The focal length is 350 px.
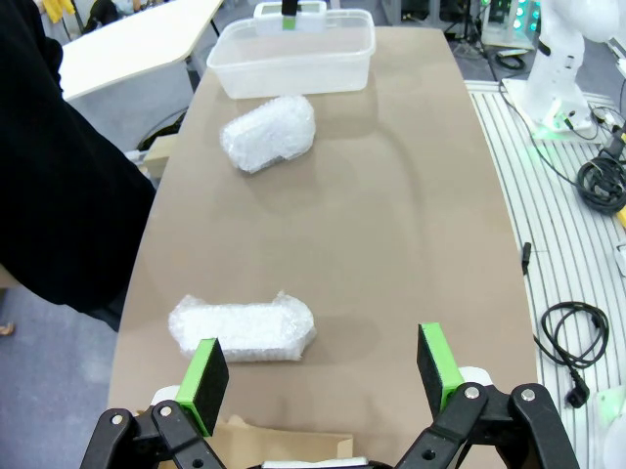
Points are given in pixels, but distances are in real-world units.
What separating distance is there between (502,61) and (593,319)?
217.1 cm

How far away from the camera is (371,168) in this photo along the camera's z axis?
0.567m

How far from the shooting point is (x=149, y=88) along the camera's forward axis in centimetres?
231.5

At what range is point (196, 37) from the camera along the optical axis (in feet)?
2.955

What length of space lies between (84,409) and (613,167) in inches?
85.76

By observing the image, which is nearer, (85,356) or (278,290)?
(278,290)

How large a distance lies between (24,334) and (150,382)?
6.169ft

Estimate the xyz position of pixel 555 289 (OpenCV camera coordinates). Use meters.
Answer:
(0.442, 0.092, 0.554)

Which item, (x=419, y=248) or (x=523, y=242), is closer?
(x=419, y=248)

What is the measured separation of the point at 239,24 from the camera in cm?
70.0

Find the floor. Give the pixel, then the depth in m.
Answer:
[577, 342], 0.498 m

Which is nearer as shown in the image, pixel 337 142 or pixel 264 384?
pixel 264 384

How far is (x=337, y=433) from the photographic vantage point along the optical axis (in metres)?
0.383

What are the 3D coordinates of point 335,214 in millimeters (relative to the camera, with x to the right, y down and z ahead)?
(27, -39, 533)

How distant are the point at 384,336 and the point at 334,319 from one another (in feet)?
0.227

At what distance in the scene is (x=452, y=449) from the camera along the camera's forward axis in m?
0.072

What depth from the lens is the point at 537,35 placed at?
2.093m

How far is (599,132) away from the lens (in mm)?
719
